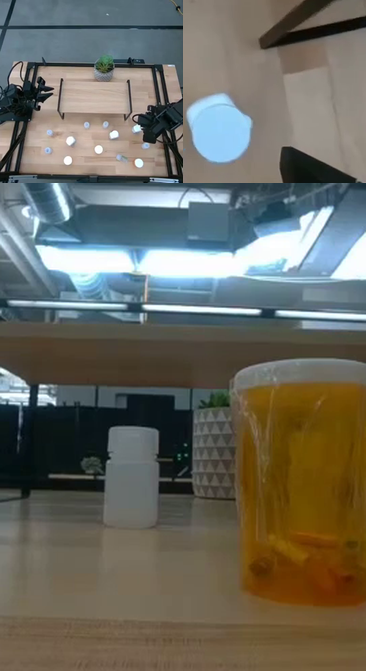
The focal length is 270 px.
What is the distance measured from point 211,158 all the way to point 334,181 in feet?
0.358

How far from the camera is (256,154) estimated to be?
0.859 feet

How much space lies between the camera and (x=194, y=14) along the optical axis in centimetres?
24.6

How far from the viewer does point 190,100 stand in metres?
0.244

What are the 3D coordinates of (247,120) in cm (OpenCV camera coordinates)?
(-1.8, 1.9, 17.5)

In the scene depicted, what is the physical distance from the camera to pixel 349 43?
0.946ft

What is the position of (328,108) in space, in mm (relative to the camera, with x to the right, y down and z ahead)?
(51, 18, 282)

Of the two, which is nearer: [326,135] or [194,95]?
[194,95]

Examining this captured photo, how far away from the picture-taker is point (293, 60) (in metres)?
0.273

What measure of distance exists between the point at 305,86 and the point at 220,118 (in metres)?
0.124

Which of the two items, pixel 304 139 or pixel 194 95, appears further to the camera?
pixel 304 139

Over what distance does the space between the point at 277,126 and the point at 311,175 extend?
0.182 m

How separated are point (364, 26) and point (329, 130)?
10.7 centimetres

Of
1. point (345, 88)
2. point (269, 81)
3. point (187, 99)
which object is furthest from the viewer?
point (345, 88)

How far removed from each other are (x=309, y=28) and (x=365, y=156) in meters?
0.141

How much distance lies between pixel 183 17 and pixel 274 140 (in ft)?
0.481

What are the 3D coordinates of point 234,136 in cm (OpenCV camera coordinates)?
(-2.6, 3.0, 17.3)

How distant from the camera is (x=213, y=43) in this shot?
9.88 inches

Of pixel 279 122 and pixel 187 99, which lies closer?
pixel 187 99

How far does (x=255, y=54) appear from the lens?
0.262 m

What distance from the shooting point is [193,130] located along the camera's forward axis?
0.167 m

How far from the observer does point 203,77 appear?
24.8 centimetres

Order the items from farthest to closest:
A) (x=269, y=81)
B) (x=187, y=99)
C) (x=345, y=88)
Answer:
(x=345, y=88), (x=269, y=81), (x=187, y=99)
